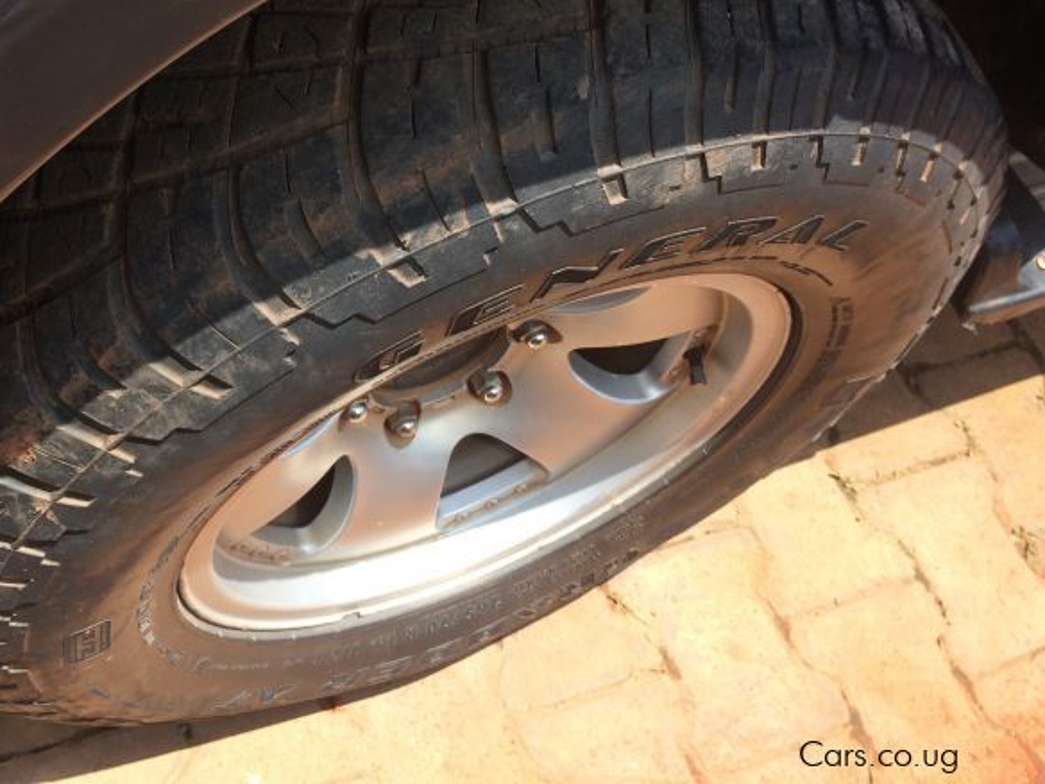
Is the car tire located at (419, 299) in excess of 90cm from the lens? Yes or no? Yes.
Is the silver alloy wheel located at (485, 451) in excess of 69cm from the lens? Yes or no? Yes.
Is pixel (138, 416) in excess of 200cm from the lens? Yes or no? No.
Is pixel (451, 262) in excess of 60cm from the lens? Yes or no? Yes.
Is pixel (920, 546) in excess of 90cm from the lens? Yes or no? Yes.
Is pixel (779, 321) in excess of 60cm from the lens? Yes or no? Yes.
